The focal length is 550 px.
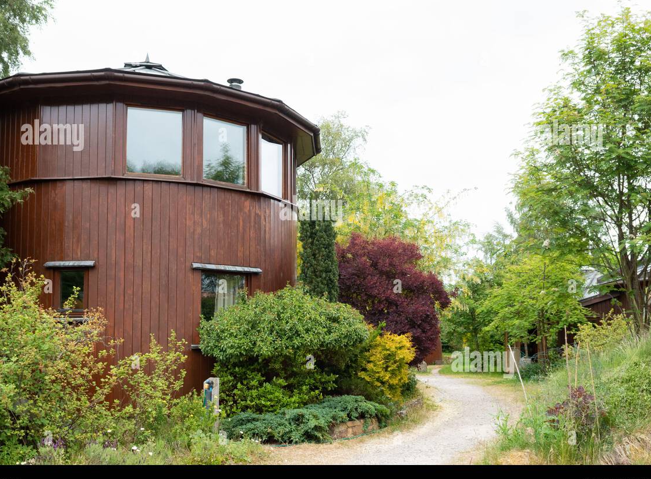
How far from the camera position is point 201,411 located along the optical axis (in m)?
7.82

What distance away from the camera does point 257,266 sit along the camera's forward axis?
10.6 m

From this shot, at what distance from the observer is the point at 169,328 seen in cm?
930

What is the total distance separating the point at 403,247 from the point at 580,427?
315 inches

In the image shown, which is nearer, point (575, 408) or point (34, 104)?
point (575, 408)

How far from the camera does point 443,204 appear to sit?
21.7 m

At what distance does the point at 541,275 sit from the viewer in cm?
1780

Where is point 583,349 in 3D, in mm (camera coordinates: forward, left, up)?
(12713, -5845, -2486)

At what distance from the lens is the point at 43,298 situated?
923cm

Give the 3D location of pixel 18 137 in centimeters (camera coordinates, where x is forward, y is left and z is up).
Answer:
(969, 546, 181)

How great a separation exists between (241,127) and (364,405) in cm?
561

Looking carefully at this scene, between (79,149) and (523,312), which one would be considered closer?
(79,149)

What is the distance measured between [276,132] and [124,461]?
24.5 feet

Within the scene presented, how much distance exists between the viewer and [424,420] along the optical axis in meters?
10.7

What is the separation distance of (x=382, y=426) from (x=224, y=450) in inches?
151

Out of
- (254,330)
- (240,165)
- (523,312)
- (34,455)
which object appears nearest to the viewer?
(34,455)

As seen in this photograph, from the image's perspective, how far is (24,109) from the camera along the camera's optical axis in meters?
9.69

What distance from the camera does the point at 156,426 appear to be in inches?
287

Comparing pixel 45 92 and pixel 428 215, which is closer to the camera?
pixel 45 92

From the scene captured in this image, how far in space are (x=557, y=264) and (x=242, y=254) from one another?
1136 centimetres

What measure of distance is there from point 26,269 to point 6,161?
2075 millimetres

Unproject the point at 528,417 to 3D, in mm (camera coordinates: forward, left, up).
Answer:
(7222, -2615, -2295)

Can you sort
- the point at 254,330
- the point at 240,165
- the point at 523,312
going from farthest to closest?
the point at 523,312 → the point at 240,165 → the point at 254,330
